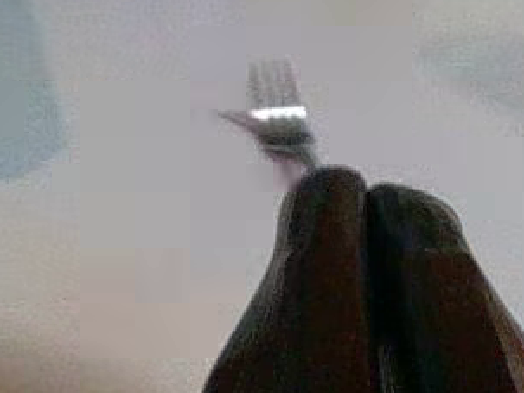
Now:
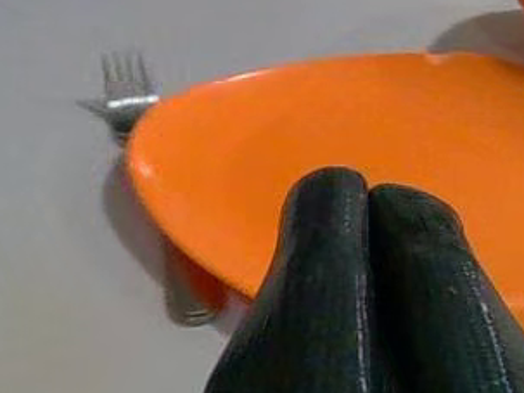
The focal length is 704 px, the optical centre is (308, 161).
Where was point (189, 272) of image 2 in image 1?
hidden
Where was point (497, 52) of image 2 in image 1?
out of view
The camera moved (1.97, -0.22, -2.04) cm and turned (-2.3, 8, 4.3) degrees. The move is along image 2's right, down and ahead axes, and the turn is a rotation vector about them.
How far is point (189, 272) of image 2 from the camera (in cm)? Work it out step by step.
Same point in image 1: hidden, so can't triangulate
Depth ~ 26.3 cm
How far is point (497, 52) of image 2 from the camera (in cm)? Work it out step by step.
Same point in image 1: out of view, so can't triangulate
Depth ~ 44.8 cm
